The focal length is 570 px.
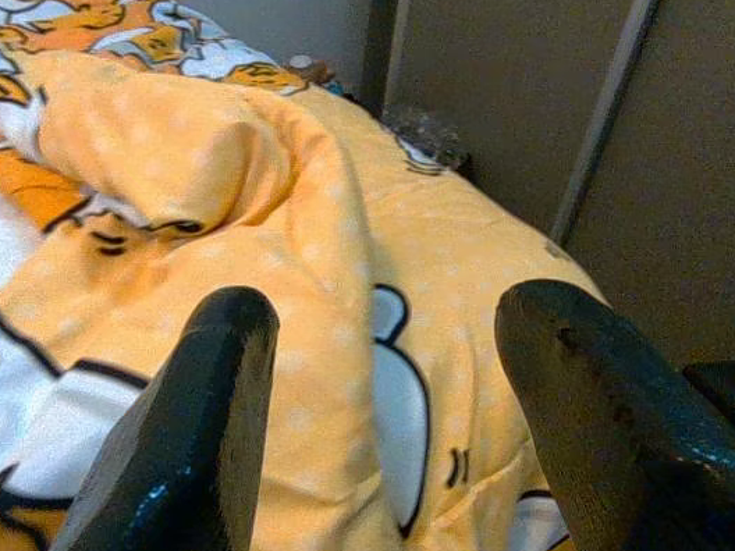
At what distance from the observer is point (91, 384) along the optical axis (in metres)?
0.239

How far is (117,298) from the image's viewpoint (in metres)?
0.314

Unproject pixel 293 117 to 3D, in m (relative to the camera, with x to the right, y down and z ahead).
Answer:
(-0.045, -0.096, 0.339)

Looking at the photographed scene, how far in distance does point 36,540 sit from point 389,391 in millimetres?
189

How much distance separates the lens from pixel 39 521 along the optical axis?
8.27 inches

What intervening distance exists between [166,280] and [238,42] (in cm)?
65.3

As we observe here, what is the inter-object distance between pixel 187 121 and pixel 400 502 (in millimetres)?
246

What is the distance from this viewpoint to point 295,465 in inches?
9.16

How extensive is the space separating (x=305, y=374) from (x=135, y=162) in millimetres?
169

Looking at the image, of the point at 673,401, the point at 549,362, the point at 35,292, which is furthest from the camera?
the point at 35,292

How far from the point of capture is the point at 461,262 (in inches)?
17.00

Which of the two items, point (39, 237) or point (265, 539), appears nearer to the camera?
point (265, 539)

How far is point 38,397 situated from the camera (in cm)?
26.6

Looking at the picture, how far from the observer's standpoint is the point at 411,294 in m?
0.392

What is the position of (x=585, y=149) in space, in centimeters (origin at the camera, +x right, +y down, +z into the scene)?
(40.9, -23.6, 106.5)

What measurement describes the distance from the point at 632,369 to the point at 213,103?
0.304 m

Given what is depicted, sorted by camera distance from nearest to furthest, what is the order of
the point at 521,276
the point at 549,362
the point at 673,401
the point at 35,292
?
the point at 673,401, the point at 549,362, the point at 35,292, the point at 521,276

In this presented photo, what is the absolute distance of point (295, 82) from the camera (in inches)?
27.90

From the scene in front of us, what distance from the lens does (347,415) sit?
0.246 metres

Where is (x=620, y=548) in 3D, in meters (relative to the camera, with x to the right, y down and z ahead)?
(0.031, 0.034, 0.071)

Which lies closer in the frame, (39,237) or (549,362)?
(549,362)

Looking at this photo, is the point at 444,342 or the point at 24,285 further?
the point at 444,342

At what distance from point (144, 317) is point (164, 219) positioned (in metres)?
0.065
